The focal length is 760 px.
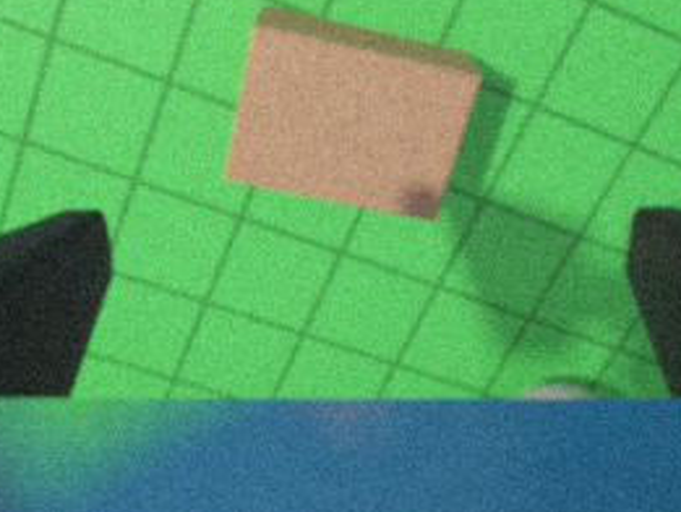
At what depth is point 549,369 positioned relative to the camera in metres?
0.27

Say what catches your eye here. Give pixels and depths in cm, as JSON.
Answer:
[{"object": "box", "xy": [350, 113], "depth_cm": 19.5}]

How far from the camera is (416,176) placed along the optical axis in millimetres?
205

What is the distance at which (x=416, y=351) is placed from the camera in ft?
0.88

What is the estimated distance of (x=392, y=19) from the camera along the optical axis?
0.21 meters
